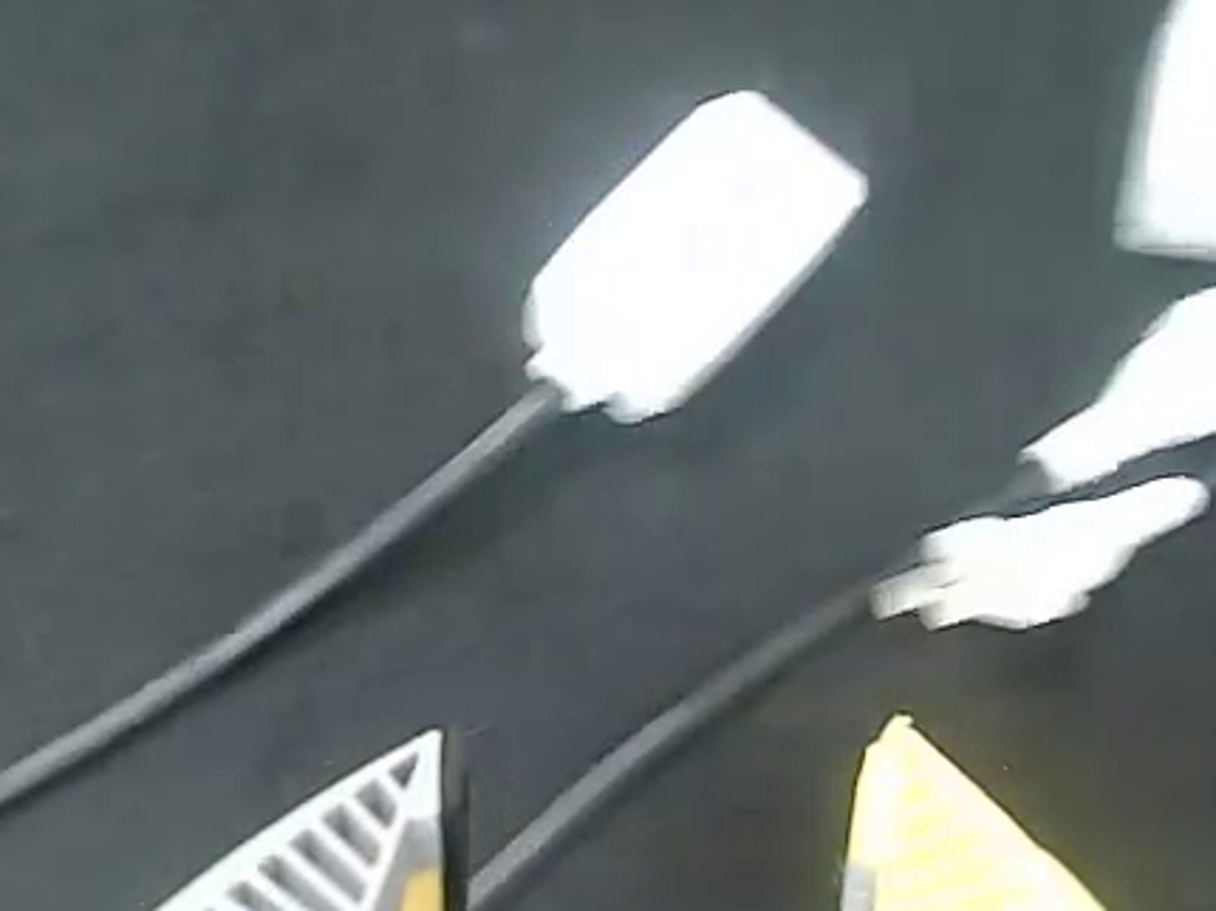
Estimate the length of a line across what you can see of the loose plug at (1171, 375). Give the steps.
Physical size ~ 2.1 cm
Endpoints: (1154, 326), (1195, 441)
Apparent size = sqrt((1195 - 1154)**2 + (441 - 326)**2) = 122 px
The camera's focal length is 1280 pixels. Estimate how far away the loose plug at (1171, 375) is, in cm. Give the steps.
Depth = focal length * physical size / apparent size = 1280 * 2.1 / 122 = 22.0 cm
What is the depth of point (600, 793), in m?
0.203
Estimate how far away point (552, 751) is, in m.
0.205
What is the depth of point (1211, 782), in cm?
21.4
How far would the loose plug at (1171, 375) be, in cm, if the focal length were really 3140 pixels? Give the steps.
Depth = focal length * physical size / apparent size = 3140 * 2.1 / 122 = 54.0 cm
